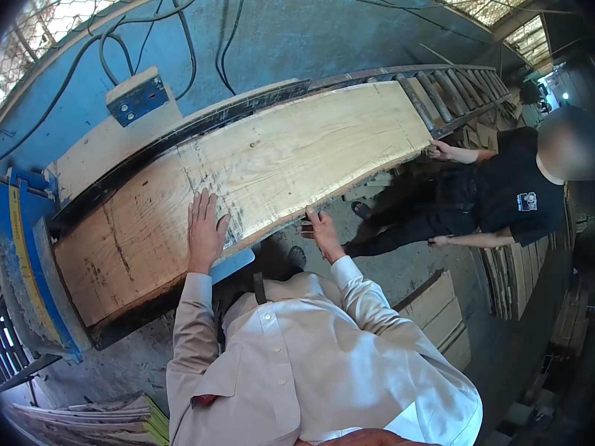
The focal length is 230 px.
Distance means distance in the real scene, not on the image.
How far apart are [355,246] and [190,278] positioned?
4.020ft

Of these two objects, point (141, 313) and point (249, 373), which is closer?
point (249, 373)

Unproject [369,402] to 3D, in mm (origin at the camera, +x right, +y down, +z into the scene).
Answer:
(76, 191, 176)

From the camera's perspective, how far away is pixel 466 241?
75.9cm

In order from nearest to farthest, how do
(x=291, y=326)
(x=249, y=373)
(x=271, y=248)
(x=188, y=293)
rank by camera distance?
(x=249, y=373), (x=291, y=326), (x=188, y=293), (x=271, y=248)

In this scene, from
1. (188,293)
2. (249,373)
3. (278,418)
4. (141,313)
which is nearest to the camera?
(278,418)

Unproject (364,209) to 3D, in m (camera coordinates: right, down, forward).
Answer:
(0.485, -0.097, 1.605)

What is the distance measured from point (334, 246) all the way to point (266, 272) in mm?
955

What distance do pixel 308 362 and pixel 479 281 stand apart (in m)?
2.579

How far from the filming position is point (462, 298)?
6.237ft

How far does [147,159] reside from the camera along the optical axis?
0.517 m

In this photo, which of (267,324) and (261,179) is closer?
(267,324)

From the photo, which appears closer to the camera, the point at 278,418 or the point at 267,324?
the point at 278,418

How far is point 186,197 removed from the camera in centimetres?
53.9

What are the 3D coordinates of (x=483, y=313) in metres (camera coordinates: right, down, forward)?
(2.186, 1.054, 1.839)

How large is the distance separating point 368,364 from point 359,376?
0.99 inches

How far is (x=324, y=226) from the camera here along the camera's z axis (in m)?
0.567

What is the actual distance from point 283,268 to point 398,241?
2.454ft

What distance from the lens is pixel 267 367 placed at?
26.8 cm

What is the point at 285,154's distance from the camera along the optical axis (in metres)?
0.615

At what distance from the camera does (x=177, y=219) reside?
529 millimetres

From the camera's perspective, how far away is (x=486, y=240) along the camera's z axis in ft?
2.208

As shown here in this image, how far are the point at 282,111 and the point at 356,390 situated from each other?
67.6cm
